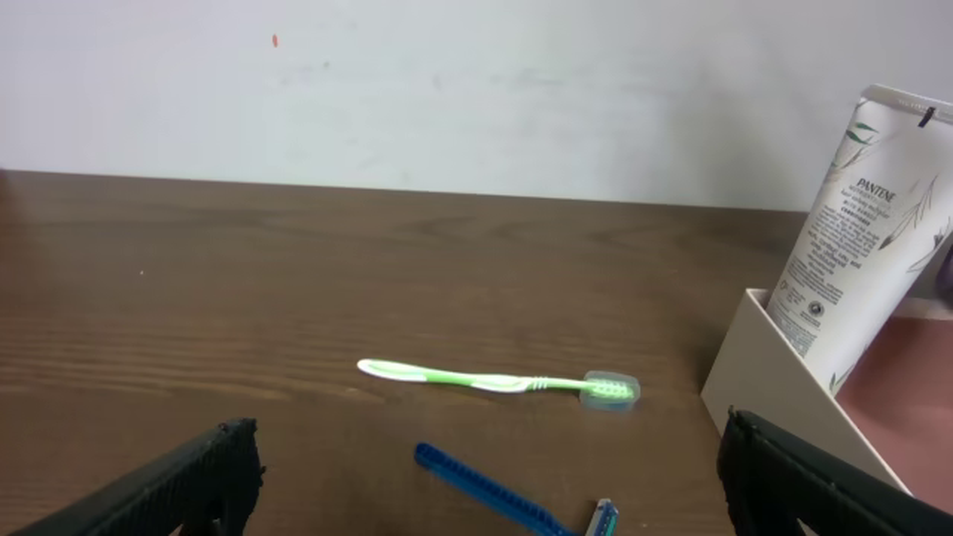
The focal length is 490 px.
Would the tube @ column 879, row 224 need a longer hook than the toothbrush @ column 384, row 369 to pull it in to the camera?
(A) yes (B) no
(B) no
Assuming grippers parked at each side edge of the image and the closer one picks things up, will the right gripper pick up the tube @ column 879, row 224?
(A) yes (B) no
(A) yes
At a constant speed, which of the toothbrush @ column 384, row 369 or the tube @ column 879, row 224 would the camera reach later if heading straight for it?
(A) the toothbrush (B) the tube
(A) the toothbrush
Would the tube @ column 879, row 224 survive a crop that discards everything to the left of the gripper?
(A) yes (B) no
(A) yes
